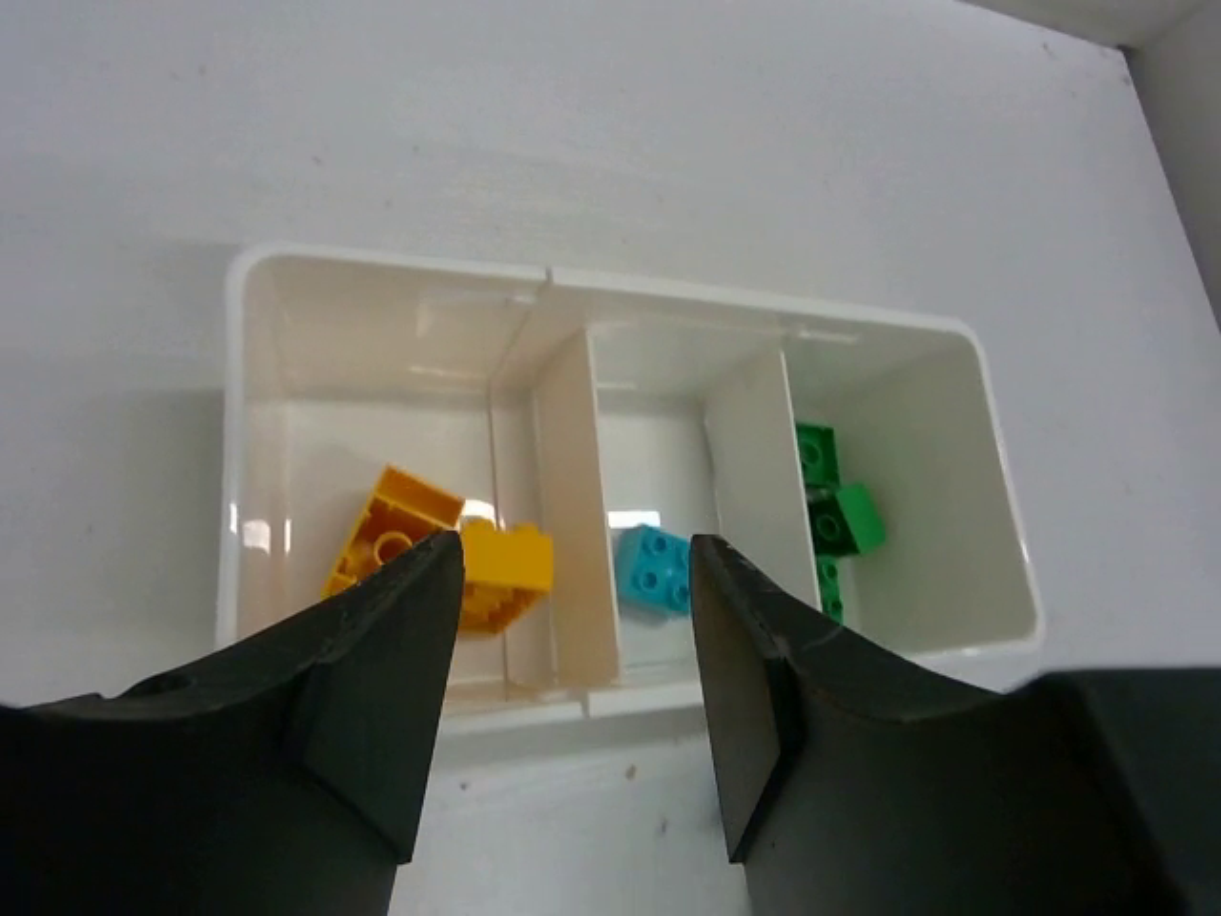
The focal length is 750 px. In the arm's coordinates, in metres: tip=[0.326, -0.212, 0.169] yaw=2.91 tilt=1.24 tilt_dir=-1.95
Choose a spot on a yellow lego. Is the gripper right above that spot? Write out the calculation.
Yellow lego: pixel (510, 567)
Spot straight below the gripper: (439, 634)
Error right in the image ≈ 0.013 m
Error up in the image ≈ 0.019 m
Image right, in the arm's axes = (cos(yaw), sin(yaw)) = (cos(2.91), sin(2.91)) = (-0.973, 0.230)
Image up, in the arm's axes = (-sin(yaw), cos(yaw)) = (-0.230, -0.973)
Move = error right × image right + error up × image up = 0.013 × (-0.973, 0.230) + 0.019 × (-0.230, -0.973) = (-0.017, -0.015) m
New position = tip + move = (0.326, -0.212) + (-0.017, -0.015) = (0.309, -0.227) m
Length of the move = √((-0.017)² + (-0.015)²) = 0.023 m
Lined up (within 0.02 m)? 0.023 ≥ 0.02, so no
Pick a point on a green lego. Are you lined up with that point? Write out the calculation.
Green lego: pixel (846, 523)
Spot straight below the gripper: (439, 634)
Error right in the image ≈ 0.176 m
Error up in the image ≈ 0.053 m
Image right, in the arm's axes = (cos(yaw), sin(yaw)) = (cos(2.91), sin(2.91)) = (-0.973, 0.230)
Image up, in the arm's axes = (-sin(yaw), cos(yaw)) = (-0.230, -0.973)
Move = error right × image right + error up × image up = 0.176 × (-0.973, 0.230) + 0.053 × (-0.230, -0.973) = (-0.183, -0.011) m
New position = tip + move = (0.326, -0.212) + (-0.183, -0.011) = (0.143, -0.223) m
Length of the move = √((-0.183)² + (-0.011)²) = 0.183 m
Lined up (within 0.02 m)? 0.183 ≥ 0.02, so no
